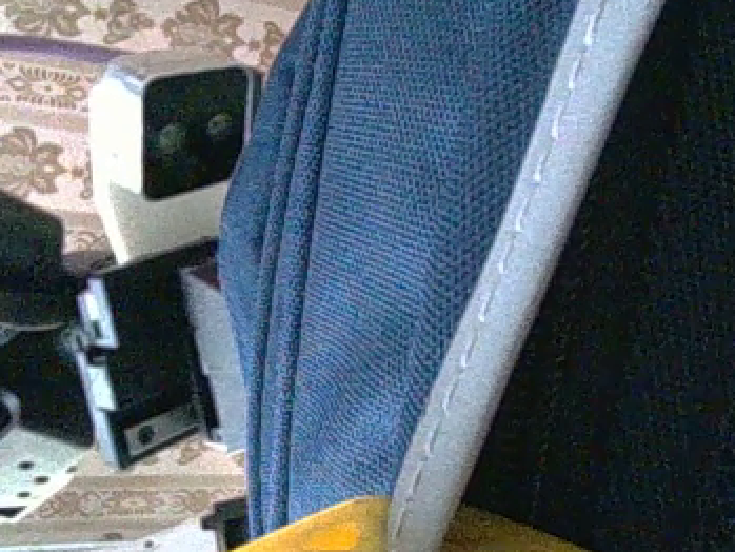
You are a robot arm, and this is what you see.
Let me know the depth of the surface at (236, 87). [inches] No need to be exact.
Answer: Approximately 10in
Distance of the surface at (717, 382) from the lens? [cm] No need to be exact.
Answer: Approximately 10cm
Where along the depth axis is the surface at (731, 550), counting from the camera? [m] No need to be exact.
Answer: Approximately 0.10m
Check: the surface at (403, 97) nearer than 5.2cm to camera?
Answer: No
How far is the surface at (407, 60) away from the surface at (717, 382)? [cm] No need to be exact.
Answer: Approximately 6cm
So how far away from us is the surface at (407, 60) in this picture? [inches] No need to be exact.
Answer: Approximately 4in
